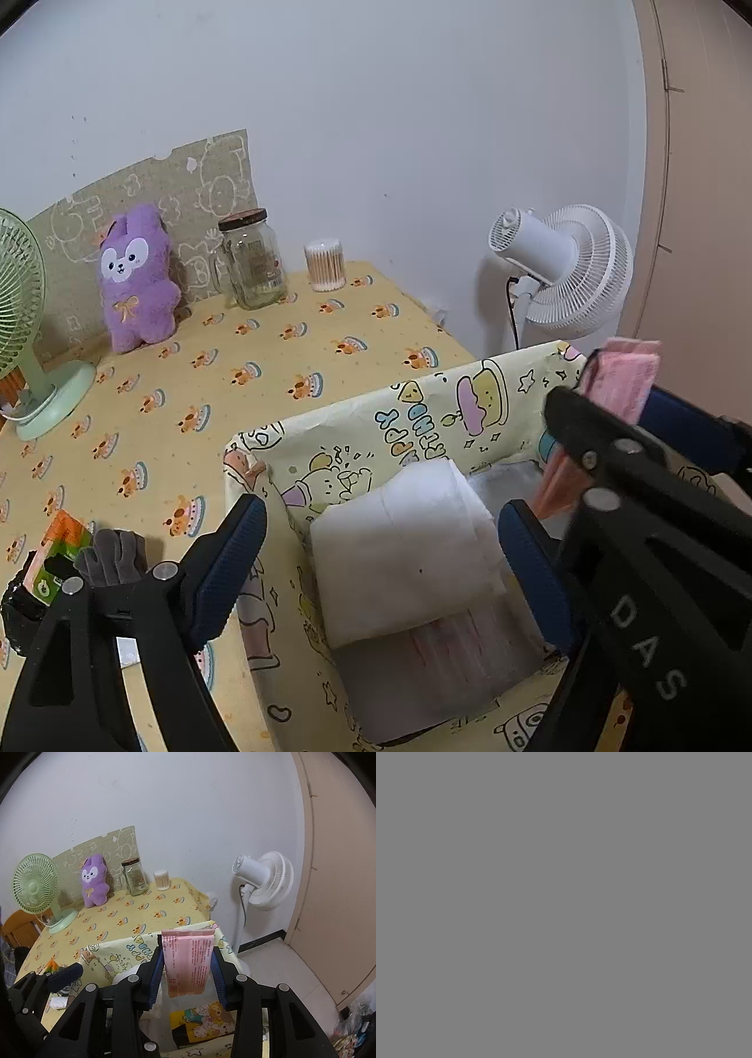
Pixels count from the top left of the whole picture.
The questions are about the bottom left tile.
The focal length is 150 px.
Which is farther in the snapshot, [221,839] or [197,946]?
[221,839]

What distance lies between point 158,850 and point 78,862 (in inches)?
15.54

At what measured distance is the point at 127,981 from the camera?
0.240ft

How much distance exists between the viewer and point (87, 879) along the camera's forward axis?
483mm

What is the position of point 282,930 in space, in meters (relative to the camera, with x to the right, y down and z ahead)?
(0.885, 0.150, 1.130)

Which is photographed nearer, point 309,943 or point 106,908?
point 106,908

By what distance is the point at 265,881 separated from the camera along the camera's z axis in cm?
55.2

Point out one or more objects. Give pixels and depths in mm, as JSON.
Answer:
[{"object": "pink packet", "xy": [188, 959], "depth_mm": 111}, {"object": "white standing fan", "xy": [265, 881], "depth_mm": 550}]

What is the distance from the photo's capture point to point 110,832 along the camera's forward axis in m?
0.488

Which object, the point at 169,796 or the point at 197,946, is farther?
the point at 169,796

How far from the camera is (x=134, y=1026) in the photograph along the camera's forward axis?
45mm

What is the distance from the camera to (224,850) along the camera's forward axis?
650mm

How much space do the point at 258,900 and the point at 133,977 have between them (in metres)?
0.619

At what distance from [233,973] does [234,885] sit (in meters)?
0.749

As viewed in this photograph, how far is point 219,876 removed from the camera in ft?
2.361

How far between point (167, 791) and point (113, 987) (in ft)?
2.248

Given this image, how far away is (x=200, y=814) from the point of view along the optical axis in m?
0.536

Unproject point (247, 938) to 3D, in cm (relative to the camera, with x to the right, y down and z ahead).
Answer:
(46.9, 18.7, 104.4)
